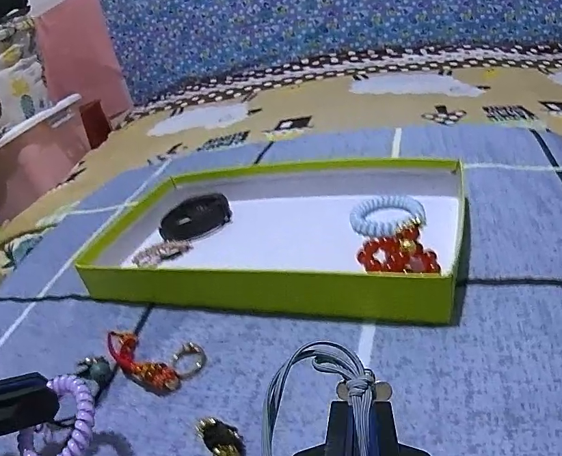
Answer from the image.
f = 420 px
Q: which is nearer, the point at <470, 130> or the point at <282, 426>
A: the point at <282, 426>
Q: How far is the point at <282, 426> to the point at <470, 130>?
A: about 15.5 inches
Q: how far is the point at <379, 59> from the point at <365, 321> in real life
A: about 50.6 inches
